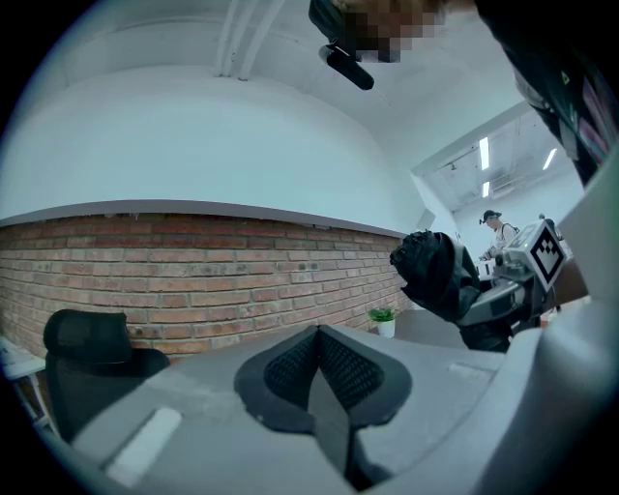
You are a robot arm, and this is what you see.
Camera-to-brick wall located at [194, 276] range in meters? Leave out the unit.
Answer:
0.466
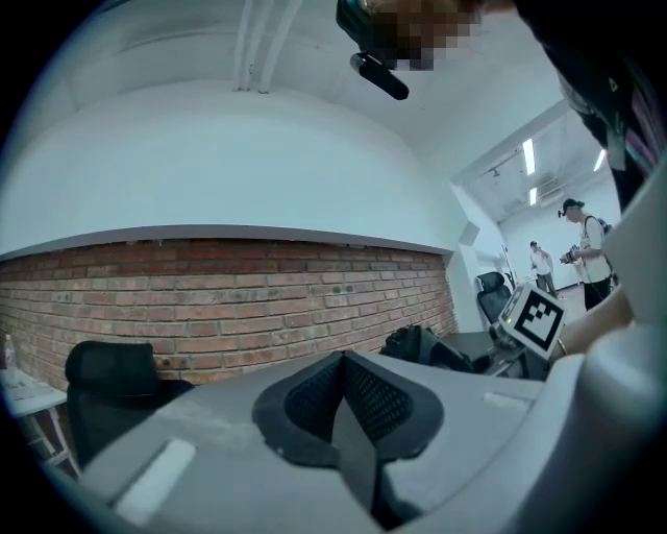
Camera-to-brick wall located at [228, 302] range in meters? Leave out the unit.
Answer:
0.508
